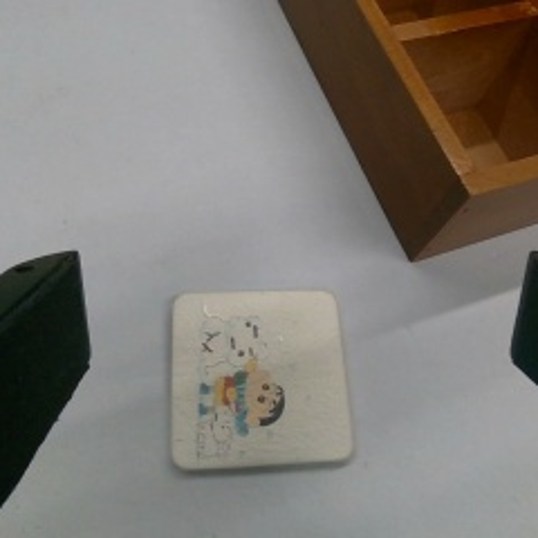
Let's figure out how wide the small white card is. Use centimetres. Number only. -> 5.7
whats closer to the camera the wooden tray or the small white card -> small white card
